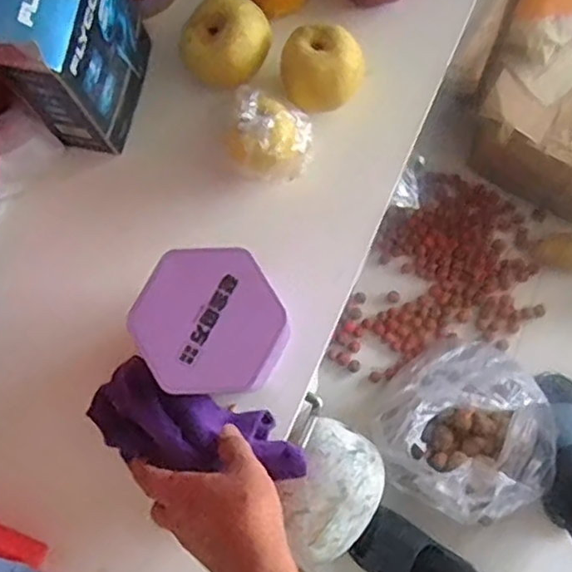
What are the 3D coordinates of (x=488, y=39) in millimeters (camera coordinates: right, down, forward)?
(311, -378, 1000)

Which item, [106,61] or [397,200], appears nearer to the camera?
[106,61]

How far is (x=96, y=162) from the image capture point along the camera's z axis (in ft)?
2.23

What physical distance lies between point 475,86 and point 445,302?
17.01 inches

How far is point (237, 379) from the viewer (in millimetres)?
444

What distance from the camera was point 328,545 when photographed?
1124 mm

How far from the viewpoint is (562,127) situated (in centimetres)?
118.0

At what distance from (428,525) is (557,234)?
67.9 centimetres

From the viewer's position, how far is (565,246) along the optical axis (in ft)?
4.65

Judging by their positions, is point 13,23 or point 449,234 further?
point 449,234

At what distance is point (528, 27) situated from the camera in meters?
1.15

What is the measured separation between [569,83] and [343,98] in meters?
0.81

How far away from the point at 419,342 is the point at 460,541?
16.78 inches

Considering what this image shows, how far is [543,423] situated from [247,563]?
3.127ft

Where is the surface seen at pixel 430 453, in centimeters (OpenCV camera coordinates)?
(27.1, 31.4, 124.5)

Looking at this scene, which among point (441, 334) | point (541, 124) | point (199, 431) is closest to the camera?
point (199, 431)

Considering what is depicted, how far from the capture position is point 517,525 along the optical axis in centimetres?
136.4

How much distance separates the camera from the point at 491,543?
1.38 m

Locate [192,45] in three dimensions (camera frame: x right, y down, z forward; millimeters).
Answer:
(-88, -226, 612)

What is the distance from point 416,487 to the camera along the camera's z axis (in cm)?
120.2

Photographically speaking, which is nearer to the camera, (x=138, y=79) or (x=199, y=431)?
(x=199, y=431)

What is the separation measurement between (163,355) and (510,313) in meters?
1.08

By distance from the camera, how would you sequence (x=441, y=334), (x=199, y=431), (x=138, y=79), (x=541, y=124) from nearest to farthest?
(x=199, y=431), (x=138, y=79), (x=541, y=124), (x=441, y=334)
